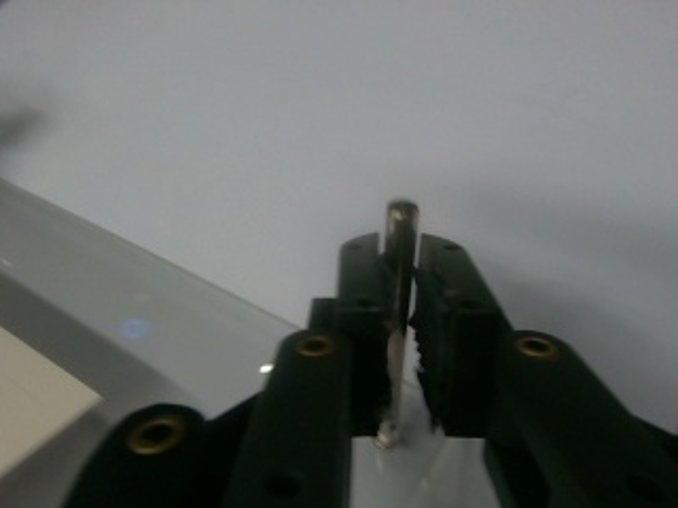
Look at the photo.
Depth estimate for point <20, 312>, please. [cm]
21.3 cm
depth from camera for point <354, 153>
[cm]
19.0 cm
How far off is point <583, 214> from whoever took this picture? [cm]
14.1 cm
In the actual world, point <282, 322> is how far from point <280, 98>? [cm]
12.1 cm
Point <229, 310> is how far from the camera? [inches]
6.7 in
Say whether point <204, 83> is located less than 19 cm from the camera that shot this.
no
